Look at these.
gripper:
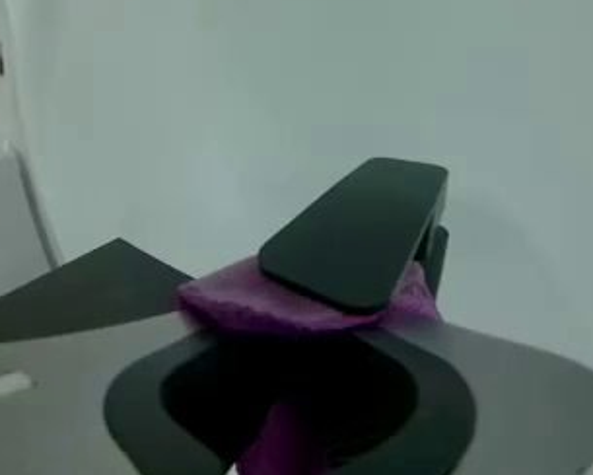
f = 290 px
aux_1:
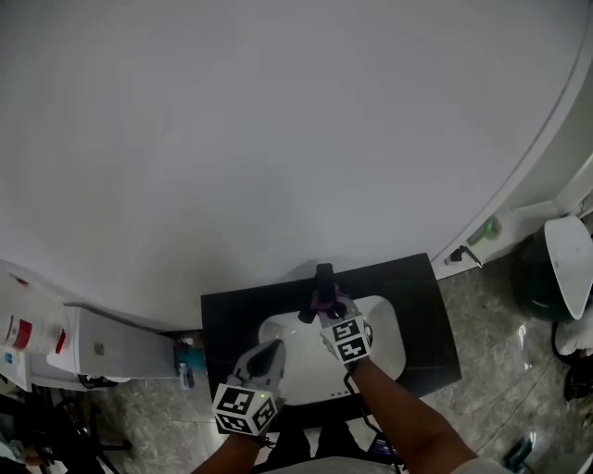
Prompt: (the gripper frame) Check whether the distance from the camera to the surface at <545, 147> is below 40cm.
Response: yes

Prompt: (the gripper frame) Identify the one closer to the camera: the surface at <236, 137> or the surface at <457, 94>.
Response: The surface at <457, 94> is closer.

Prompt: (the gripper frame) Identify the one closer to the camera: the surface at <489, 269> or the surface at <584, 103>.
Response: The surface at <584, 103> is closer to the camera.

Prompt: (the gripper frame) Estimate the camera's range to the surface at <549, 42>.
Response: The surface at <549, 42> sits about 12.9cm away.

